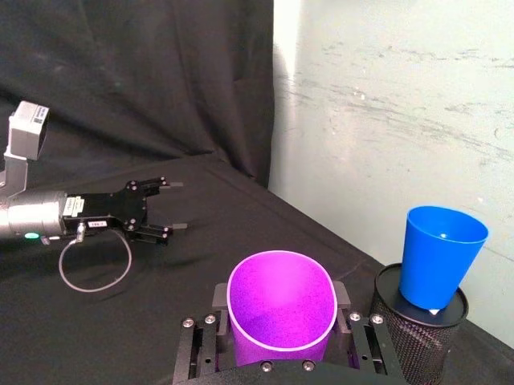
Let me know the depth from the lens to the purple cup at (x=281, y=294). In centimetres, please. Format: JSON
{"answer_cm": 17.1}

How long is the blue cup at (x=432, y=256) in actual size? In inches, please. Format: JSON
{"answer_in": 3.7}

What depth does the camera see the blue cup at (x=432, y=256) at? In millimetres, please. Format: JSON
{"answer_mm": 260}

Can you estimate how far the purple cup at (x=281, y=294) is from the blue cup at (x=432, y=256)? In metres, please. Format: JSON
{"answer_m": 0.159}

